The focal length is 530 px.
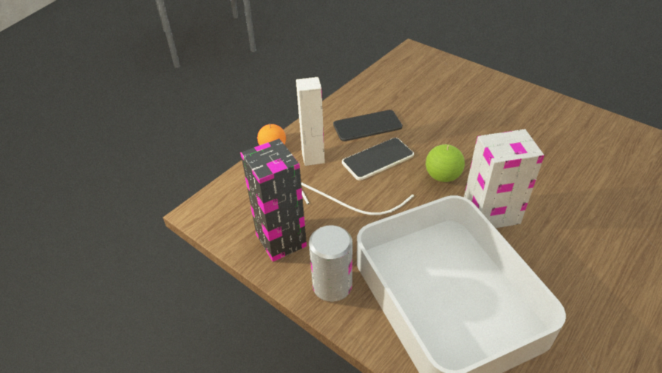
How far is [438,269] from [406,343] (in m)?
0.163

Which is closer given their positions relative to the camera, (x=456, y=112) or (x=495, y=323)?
(x=495, y=323)

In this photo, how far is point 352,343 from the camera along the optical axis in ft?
2.668

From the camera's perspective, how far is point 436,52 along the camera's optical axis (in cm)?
140.8

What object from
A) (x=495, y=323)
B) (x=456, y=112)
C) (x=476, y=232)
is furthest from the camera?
(x=456, y=112)

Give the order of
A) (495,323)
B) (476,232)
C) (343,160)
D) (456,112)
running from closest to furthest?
(495,323)
(476,232)
(343,160)
(456,112)

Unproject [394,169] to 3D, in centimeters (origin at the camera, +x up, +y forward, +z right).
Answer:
(3.4, 108.8, 13.1)

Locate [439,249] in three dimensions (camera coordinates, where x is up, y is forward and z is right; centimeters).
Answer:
(-11.1, 93.5, 19.4)

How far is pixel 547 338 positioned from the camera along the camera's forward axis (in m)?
0.757

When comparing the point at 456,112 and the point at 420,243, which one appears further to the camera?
the point at 456,112

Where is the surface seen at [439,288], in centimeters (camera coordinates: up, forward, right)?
(-16.9, 87.7, 18.2)

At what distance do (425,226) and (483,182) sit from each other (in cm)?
13.5

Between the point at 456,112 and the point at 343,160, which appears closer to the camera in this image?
the point at 343,160

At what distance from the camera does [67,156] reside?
6.872ft

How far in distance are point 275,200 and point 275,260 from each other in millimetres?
143

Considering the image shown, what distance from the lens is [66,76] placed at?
8.231 ft

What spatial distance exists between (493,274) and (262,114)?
1.552m

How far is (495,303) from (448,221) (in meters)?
0.184

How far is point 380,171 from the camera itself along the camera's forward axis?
1.082m

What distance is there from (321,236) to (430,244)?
0.237 meters

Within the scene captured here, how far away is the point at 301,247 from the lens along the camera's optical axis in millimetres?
942

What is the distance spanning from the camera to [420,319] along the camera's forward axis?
0.836 meters

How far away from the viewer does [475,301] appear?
85.7 centimetres
